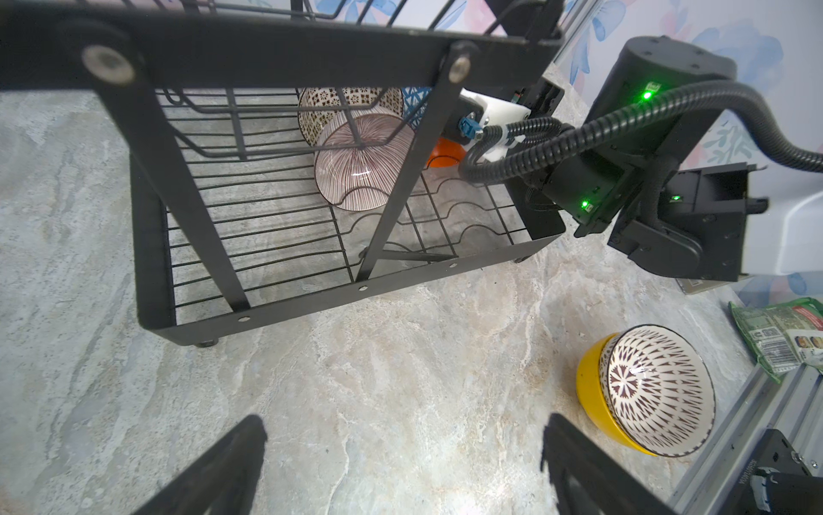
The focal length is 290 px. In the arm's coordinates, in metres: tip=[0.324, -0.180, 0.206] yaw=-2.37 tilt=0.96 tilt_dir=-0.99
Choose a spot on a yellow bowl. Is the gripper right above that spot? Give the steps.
Yellow bowl: pixel (590, 392)
Going straight down, the gripper lands at: (345, 424)
Gap right in the image ≈ 0.246 m
Gap up in the image ≈ 0.025 m
Image right, in the arm's axes = (cos(yaw), sin(yaw)) = (cos(-2.37), sin(-2.37)) = (-0.717, -0.697)
Image up, in the arm's axes = (-sin(yaw), cos(yaw)) = (0.697, -0.717)
Move = gap right * image right + gap up * image up = 0.246 * (-0.717, -0.697) + 0.025 * (0.697, -0.717) = (-0.159, -0.189) m
New position = tip + move = (0.324, -0.180) + (-0.159, -0.189) = (0.165, -0.369) m
Distance to move = sqrt((-0.159)^2 + (-0.189)^2) = 0.247 m
Lined up (within 0.02 m)? 0.247 >= 0.02, so no
